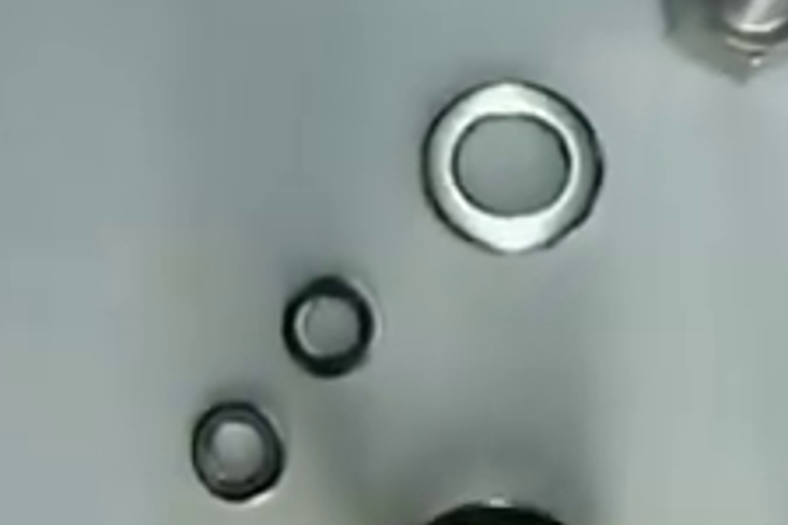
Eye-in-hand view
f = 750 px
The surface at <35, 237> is 0.0 cm above the work surface.
